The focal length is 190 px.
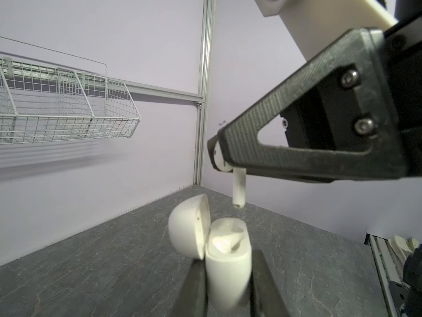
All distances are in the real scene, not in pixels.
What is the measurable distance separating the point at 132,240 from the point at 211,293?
51.8 cm

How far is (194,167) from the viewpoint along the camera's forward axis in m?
0.97

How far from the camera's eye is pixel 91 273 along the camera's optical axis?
42.8 centimetres

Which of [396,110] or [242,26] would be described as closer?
[396,110]

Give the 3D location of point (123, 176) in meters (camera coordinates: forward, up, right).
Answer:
(0.664, -0.056, -0.292)

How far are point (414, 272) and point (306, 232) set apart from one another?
305 mm

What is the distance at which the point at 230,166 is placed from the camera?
81mm

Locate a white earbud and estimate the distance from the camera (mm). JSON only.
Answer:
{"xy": [239, 190], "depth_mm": 90}

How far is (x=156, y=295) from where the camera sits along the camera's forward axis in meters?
0.38

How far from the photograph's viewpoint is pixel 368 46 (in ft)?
0.26

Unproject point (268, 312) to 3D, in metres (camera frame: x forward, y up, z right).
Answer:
(0.061, -0.046, 0.019)

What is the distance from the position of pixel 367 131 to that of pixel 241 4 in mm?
883

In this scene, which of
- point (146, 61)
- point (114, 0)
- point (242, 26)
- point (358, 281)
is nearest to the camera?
point (358, 281)

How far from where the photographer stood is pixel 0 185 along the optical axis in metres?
0.44

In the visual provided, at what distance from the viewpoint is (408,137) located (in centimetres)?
7.4

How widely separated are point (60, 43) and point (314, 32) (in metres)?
0.55

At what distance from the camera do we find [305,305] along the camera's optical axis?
0.37 m

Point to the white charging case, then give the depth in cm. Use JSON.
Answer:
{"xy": [228, 269], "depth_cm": 7.5}

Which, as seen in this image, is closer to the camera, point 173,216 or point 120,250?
point 173,216
